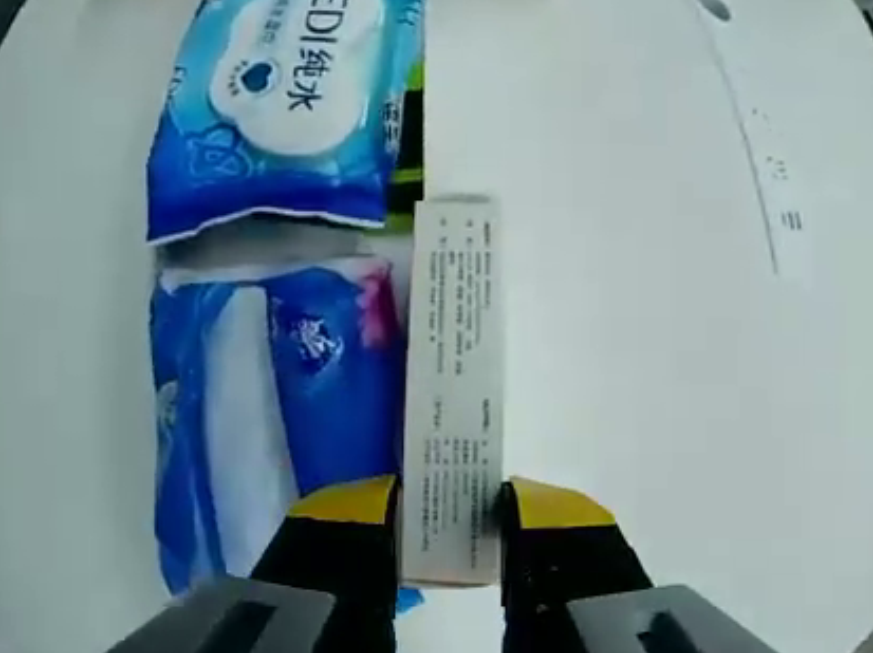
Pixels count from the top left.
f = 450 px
**Question:** Is the slim white carton small enough across to fit a 2 inches opening?
**Answer:** yep

**Question:** please estimate depth for the slim white carton
(in inches) Answer in a sentence.
**Answer:** Its depth is about 5.1 inches.

